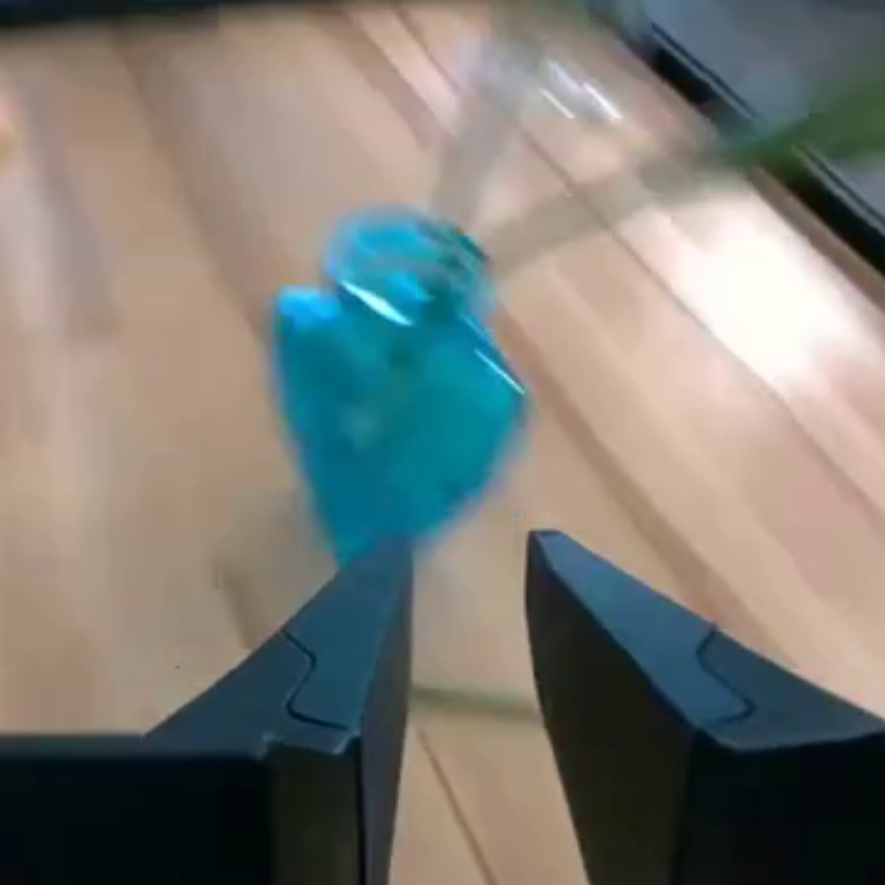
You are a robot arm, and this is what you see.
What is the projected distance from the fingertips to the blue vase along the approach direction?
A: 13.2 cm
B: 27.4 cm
A
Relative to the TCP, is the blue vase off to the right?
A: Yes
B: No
B
